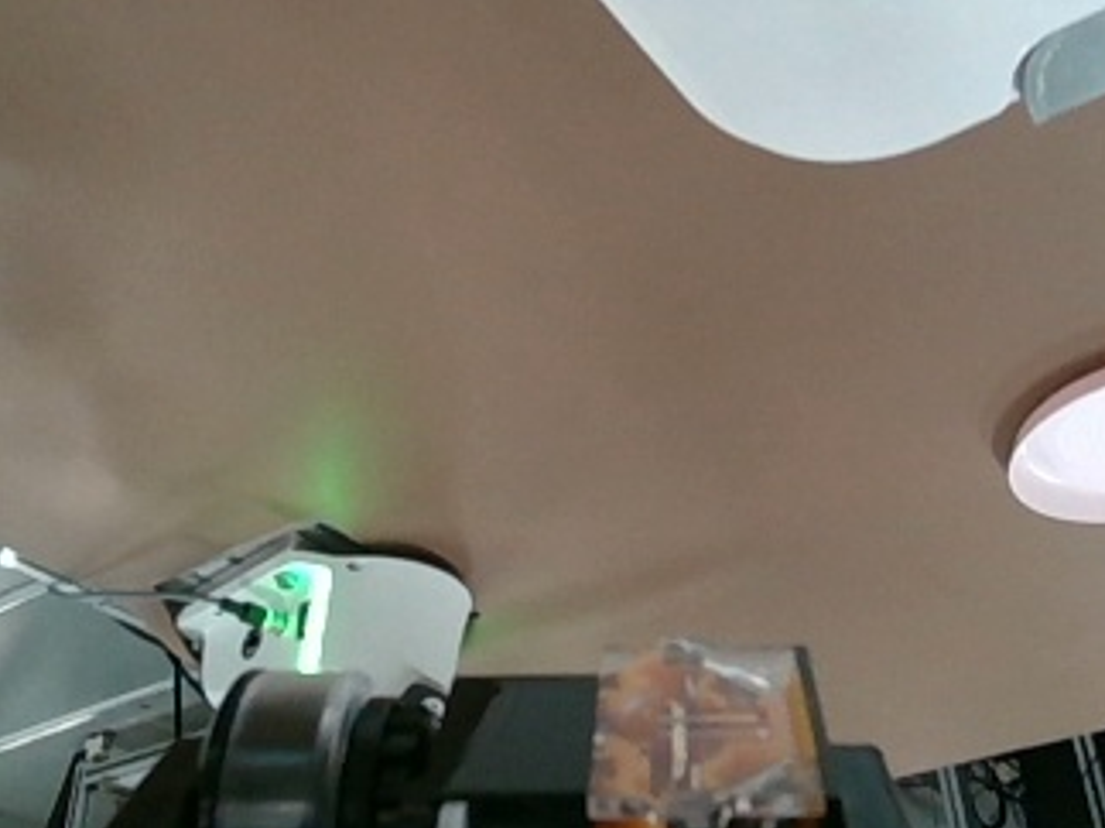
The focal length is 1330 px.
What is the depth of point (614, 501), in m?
0.88
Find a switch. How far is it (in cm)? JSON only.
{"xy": [703, 802], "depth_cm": 13.0}
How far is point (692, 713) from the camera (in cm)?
14.3
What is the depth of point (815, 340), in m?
0.75
